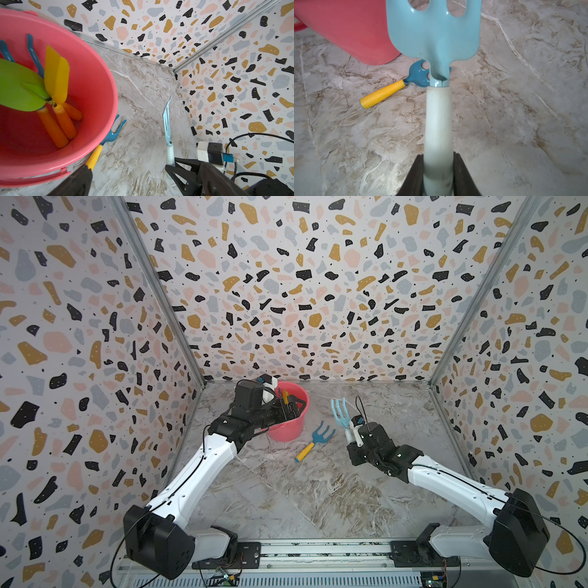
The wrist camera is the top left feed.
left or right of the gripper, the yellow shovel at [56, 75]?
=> left
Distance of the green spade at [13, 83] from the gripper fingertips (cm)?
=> 22.4 cm from the fingertips.
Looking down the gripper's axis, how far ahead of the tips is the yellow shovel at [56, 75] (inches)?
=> Estimated 4.7 in.
